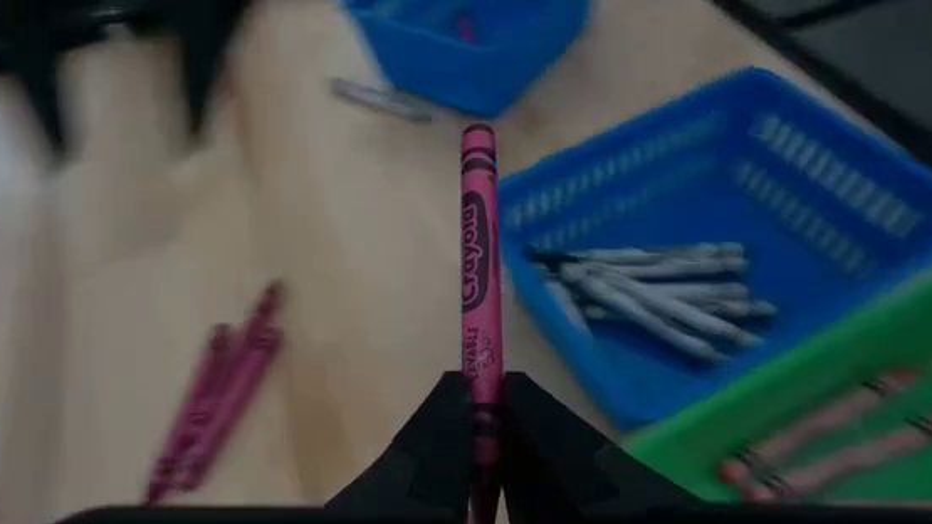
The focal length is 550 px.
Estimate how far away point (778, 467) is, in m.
0.197
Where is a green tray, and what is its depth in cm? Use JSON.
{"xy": [907, 330], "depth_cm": 18.9}
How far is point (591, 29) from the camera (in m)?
0.373
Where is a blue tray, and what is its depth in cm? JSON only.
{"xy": [743, 167], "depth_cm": 26.4}
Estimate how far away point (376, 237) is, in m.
0.295
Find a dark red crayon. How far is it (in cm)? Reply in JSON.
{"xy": [257, 355], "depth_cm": 25.8}
